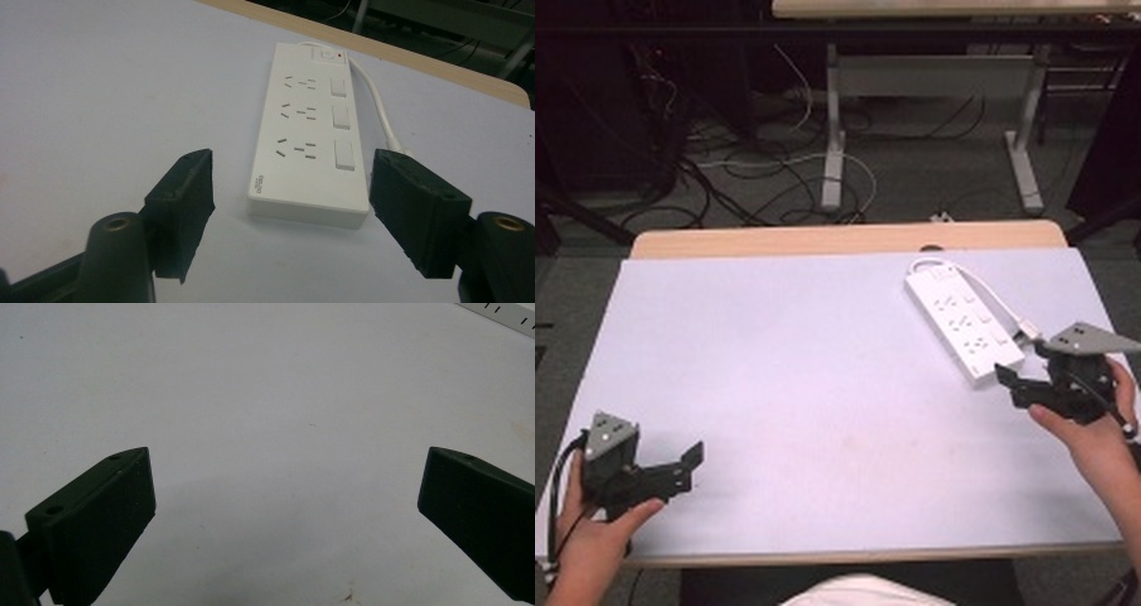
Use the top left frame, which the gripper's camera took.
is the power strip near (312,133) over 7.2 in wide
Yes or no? No.
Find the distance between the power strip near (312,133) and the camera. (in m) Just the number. 0.232
